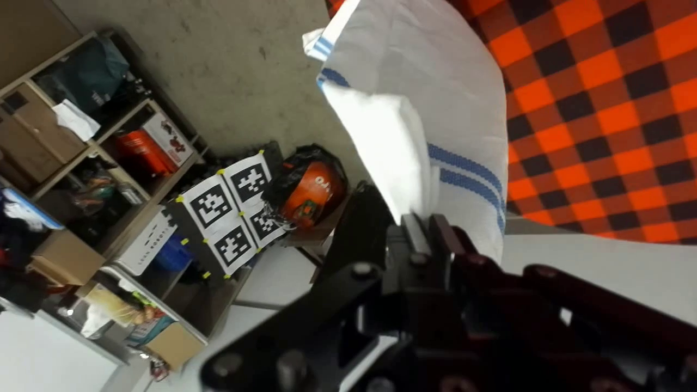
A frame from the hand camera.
<question>In this image, which is closer: pixel (44, 168) or pixel (590, 263)?</question>
<answer>pixel (590, 263)</answer>
<question>In this image, which is closer: pixel (490, 32) or pixel (203, 69)?</question>
<answer>pixel (490, 32)</answer>
<question>In this image, which is closer: pixel (65, 362) or pixel (581, 145)?</question>
<answer>pixel (581, 145)</answer>
